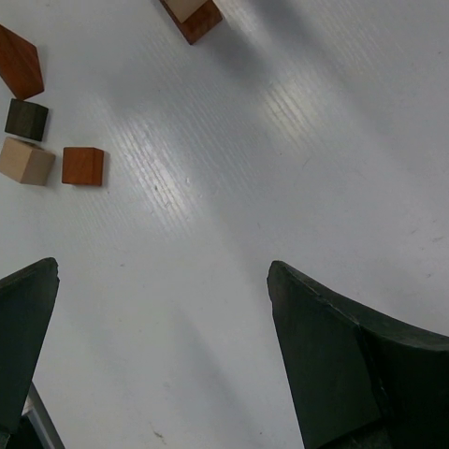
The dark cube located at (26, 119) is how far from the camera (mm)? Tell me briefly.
Its depth is about 310 millimeters.

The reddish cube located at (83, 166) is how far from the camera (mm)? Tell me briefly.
Its depth is about 291 millimeters.

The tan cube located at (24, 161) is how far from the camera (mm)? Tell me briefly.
Its depth is about 292 millimeters.

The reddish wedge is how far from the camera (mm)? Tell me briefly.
Its depth is about 303 millimeters.

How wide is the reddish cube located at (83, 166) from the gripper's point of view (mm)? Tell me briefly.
About 33 millimeters.

